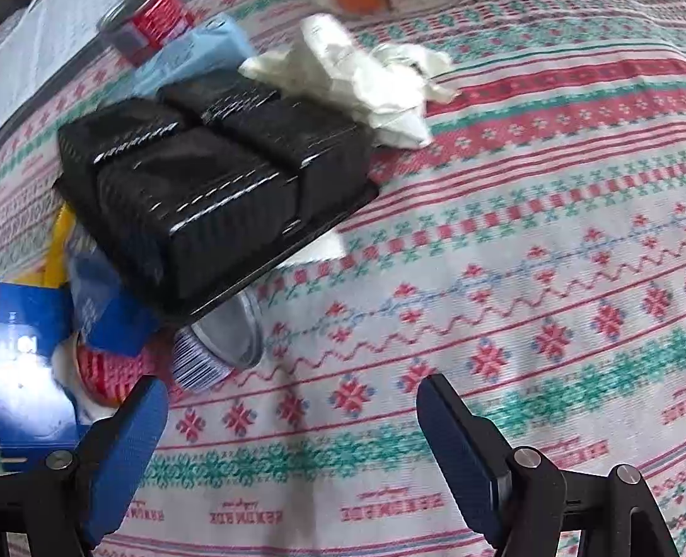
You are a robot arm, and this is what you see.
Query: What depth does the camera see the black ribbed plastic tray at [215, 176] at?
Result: Roughly 4.5 inches.
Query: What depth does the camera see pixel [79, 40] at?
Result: Roughly 10.3 inches.
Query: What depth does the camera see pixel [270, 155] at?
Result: Roughly 5.1 inches.
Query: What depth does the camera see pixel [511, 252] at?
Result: Roughly 6.1 inches.
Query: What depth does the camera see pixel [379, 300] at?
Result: Roughly 6.4 inches.
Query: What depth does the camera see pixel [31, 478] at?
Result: Roughly 2.1 inches.
